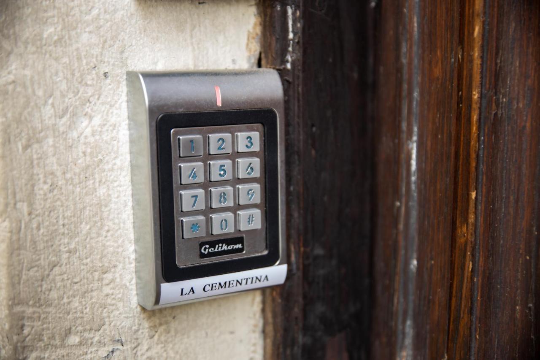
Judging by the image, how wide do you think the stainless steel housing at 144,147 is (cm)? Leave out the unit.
8.7
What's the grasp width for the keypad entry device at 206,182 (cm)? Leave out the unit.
8.0
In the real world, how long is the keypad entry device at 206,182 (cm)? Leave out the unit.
11.8
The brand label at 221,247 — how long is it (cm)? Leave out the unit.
2.4
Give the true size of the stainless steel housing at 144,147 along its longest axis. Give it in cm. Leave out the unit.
12.5
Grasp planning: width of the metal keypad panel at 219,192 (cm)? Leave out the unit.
5.4
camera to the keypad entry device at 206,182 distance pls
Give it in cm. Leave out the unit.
37.1
